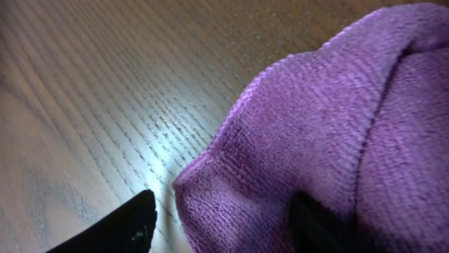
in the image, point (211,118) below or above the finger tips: above
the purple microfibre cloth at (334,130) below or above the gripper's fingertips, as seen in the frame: above
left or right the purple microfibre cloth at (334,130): right
